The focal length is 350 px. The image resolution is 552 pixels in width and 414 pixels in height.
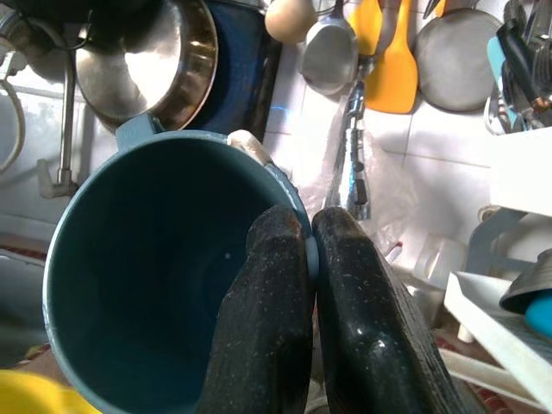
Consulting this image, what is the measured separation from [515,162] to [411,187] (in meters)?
0.127

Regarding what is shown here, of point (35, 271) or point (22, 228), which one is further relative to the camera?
point (22, 228)

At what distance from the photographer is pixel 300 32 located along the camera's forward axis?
1.801 ft

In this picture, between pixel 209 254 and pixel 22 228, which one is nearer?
pixel 209 254

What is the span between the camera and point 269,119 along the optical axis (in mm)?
627

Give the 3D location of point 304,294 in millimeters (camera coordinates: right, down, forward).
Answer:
(5, 17, 62)

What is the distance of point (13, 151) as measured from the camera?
0.618 meters

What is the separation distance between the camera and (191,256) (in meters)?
0.170

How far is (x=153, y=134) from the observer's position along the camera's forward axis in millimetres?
118

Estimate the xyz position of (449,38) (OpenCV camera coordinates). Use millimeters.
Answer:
(283, -268, 572)

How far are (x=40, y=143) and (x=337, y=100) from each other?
1.844 feet

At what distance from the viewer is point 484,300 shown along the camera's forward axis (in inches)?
21.17

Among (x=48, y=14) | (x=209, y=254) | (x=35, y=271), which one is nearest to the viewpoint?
(x=209, y=254)

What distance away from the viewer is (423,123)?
60.7 cm

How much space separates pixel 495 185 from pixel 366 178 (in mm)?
201

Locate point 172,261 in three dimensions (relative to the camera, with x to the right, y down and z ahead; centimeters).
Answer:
(-4.9, 2.8, 16.2)

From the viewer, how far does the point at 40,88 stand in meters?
0.653

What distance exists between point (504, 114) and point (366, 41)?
231 millimetres

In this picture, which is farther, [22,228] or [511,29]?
[22,228]

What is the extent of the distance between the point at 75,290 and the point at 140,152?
4.7 cm

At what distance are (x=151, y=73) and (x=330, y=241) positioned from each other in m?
0.553

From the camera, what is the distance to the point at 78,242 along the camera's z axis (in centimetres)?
10.9

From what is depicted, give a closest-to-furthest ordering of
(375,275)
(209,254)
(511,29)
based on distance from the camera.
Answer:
(375,275)
(209,254)
(511,29)
